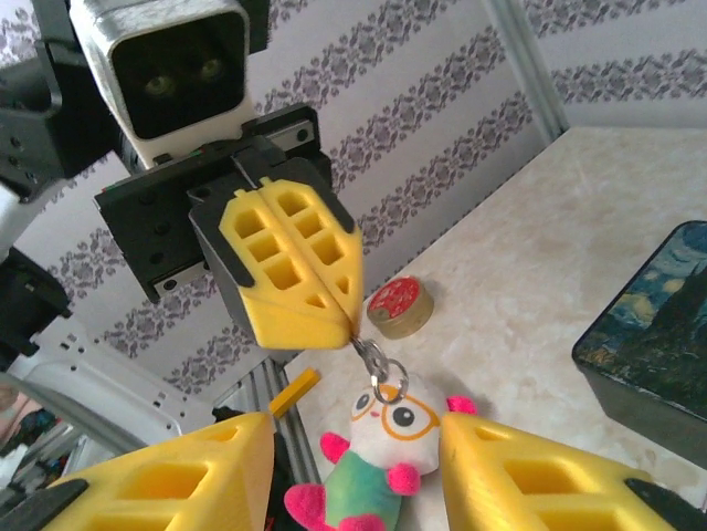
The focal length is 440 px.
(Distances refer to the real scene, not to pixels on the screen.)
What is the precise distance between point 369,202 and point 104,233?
0.450 metres

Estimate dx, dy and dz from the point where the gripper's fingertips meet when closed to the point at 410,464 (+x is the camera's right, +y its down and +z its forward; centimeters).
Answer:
(5.4, 15.2, 32.5)

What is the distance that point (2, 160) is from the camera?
238 mm

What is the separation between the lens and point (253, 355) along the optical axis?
32.77 inches

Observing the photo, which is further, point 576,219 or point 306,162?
point 576,219

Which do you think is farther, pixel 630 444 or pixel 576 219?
pixel 576 219

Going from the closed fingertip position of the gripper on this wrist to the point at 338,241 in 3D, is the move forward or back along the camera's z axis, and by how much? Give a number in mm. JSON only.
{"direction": "forward", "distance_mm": 67}

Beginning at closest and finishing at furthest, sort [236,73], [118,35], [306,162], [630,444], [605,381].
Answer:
[118,35], [236,73], [306,162], [605,381], [630,444]

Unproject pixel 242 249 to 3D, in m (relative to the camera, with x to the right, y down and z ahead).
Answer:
(-0.039, -0.007, 0.151)

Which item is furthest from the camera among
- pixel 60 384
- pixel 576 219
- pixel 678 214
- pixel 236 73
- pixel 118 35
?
pixel 576 219

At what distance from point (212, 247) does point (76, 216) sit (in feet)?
2.114

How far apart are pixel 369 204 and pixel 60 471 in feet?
3.457

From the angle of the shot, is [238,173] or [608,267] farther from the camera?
[608,267]

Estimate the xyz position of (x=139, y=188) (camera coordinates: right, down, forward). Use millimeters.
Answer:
(-77, -29, 156)

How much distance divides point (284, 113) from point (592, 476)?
0.579 feet

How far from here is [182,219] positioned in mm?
175

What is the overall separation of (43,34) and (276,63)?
1.737 feet

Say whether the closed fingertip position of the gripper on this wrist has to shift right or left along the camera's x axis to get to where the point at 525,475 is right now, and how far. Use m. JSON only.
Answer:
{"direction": "right", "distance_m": 0.028}

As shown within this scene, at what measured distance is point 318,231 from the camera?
0.528 ft

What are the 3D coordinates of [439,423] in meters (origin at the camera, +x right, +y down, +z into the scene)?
(0.085, 0.152, 0.433)

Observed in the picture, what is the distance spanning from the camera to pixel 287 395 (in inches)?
26.74

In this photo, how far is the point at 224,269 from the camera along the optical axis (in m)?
0.149

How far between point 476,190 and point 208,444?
2.837ft

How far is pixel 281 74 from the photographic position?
0.698 meters

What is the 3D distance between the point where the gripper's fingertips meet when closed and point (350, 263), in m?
0.074

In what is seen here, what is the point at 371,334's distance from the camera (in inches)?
27.62

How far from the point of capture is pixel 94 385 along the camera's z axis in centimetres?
41.8
